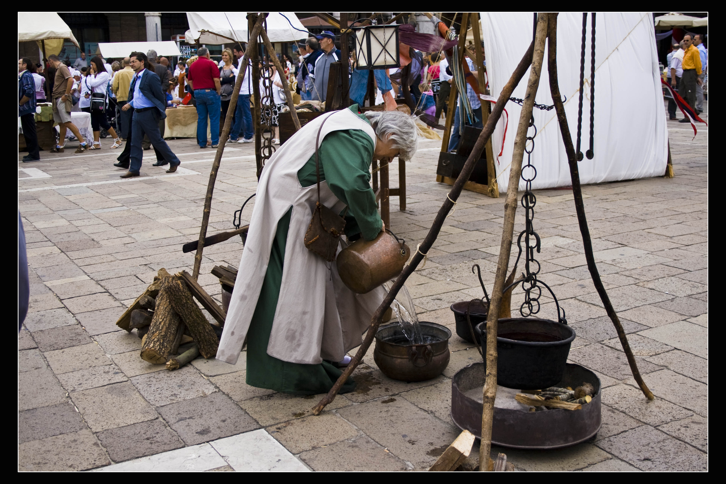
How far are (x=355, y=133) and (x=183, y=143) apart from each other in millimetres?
11232

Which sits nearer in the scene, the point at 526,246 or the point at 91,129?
the point at 526,246

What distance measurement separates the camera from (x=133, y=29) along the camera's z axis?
26547mm

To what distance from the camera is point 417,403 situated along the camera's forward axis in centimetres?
312

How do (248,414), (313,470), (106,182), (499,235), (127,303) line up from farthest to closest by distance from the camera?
(106,182), (499,235), (127,303), (248,414), (313,470)

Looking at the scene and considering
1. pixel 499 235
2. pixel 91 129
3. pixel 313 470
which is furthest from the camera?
pixel 91 129

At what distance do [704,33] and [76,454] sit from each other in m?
28.2

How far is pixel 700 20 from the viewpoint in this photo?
2159cm

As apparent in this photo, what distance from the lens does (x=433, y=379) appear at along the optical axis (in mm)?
3385

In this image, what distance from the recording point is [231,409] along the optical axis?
3092 millimetres

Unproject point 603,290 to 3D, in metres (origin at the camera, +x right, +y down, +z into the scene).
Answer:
(1.02, 0.20, 2.84)

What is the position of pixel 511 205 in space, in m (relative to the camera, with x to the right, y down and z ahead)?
(0.53, -0.13, 2.40)

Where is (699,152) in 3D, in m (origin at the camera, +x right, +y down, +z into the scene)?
(5.32, -1.41, 10.59)

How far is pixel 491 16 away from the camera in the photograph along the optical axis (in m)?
7.38

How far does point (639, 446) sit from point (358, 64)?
4251mm

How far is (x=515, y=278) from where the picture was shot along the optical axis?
486cm

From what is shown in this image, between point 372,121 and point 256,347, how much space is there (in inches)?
46.9

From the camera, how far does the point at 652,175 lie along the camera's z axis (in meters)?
8.59

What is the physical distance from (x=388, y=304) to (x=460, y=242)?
10.4ft

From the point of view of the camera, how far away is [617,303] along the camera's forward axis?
438cm

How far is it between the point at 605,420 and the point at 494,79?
5.19m

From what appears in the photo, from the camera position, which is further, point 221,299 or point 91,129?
point 91,129
